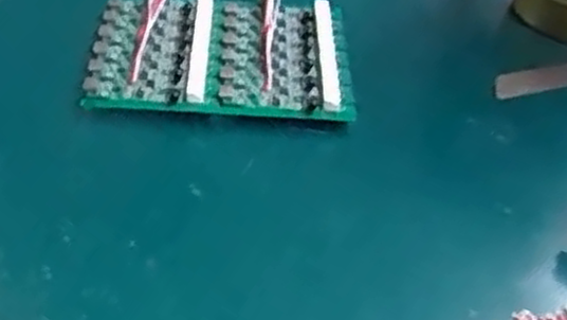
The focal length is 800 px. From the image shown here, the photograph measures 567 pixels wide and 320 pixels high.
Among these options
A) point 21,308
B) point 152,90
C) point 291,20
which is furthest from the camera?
point 291,20

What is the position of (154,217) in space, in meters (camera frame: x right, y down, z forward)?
(-0.052, 0.023, 0.319)

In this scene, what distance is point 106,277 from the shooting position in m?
0.291

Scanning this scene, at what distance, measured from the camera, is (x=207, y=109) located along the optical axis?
370 millimetres

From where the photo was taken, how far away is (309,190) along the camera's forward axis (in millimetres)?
340

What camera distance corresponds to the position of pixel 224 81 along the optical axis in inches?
15.17

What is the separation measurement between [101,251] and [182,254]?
0.031m

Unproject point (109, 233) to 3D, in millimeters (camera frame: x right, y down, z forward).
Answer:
(-68, 29, 308)

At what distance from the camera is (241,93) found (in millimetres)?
373

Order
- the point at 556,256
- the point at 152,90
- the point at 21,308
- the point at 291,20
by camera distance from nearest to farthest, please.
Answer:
1. the point at 21,308
2. the point at 556,256
3. the point at 152,90
4. the point at 291,20

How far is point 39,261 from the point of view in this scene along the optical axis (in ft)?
0.968

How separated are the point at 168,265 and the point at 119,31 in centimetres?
15.7

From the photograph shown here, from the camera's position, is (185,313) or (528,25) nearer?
(185,313)

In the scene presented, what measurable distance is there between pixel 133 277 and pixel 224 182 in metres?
0.066

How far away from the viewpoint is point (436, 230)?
33.8 cm

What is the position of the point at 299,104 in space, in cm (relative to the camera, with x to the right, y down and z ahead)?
(0.7, -2.5, 37.2)

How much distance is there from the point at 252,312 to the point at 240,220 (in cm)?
4.8

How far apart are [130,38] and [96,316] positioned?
0.176m

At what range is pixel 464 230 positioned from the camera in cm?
33.5

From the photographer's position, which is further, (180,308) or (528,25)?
(528,25)

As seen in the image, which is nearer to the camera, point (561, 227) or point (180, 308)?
point (180, 308)

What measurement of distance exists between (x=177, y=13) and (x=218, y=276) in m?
0.180

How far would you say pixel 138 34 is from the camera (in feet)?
1.320
